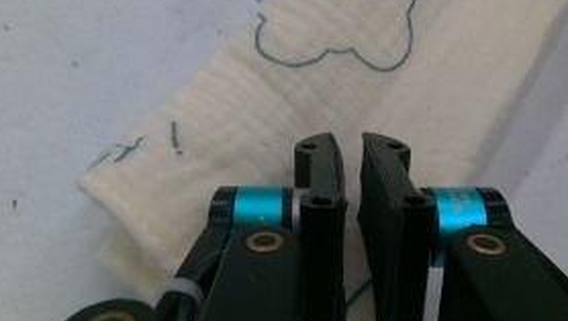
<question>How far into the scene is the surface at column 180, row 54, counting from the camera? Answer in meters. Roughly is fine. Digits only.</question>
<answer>0.15</answer>
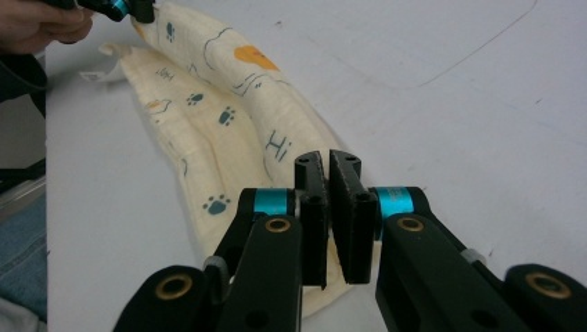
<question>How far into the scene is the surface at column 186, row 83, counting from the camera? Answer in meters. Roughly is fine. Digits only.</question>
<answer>0.28</answer>
